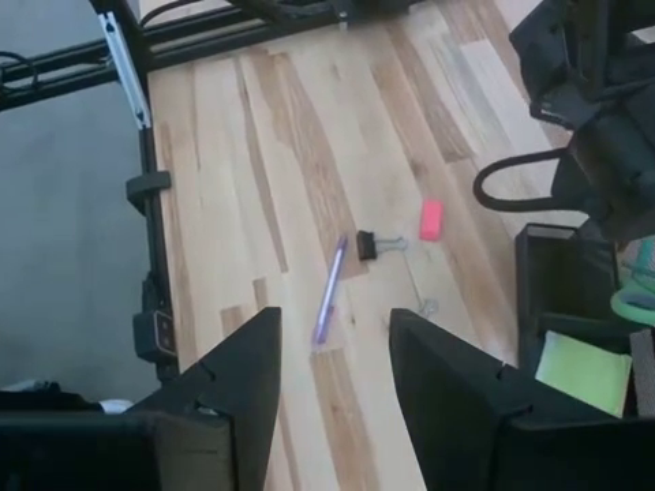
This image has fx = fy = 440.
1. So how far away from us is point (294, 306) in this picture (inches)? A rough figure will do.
20
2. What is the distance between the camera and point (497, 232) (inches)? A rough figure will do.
21
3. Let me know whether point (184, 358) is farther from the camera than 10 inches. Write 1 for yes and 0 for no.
1
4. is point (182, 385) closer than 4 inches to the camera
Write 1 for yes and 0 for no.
1
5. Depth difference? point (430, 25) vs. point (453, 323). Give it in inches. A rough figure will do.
7
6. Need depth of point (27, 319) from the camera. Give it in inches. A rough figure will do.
55
